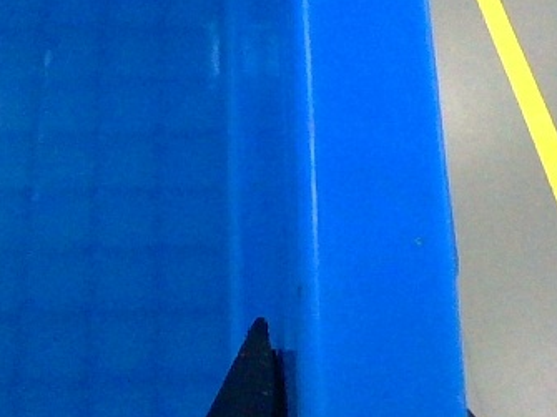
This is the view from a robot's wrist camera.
Q: distance between pixel [117, 293] and pixel [416, 35]? Measure in inches. Format: JSON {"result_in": 6.8}
From this vantage point, how far off is pixel [117, 293]? Measure in inches. Format: JSON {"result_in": 8.8}
Compute the depth of pixel [152, 90] in camera coordinates. Measure in inches. Format: JSON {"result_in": 9.4}
Looking at this photo, would you say pixel [416, 35] is nearer to the camera than pixel [153, 200]? Format: JSON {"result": true}
At what distance from the camera does pixel [458, 406] appear? Measure in inches. Format: JSON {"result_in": 2.5}
Quick one: how much further out is pixel [7, 289] than pixel [341, 260]? Measure in inches. Format: JSON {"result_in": 5.7}
